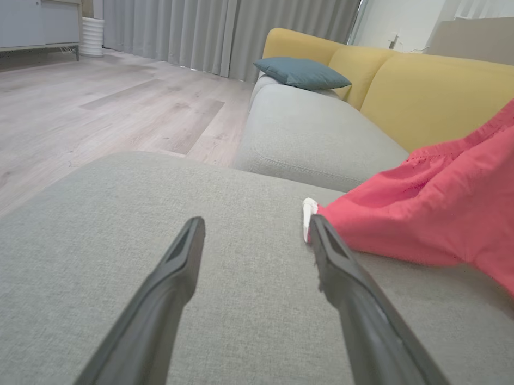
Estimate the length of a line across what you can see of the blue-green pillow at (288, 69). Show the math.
Actual size ≈ 64.3 cm
Opposite edges: (255, 62), (350, 84)
Size in pixels = √((350 - 255)² + (84 - 62)²) = 98 px
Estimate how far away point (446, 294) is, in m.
0.282
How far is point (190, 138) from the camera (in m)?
1.479
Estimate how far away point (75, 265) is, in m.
0.229
